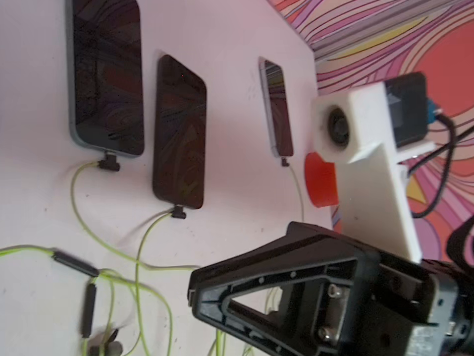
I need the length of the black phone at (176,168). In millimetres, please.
Roughly 150 mm at its longest.
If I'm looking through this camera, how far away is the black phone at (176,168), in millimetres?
Estimated at 346 mm.
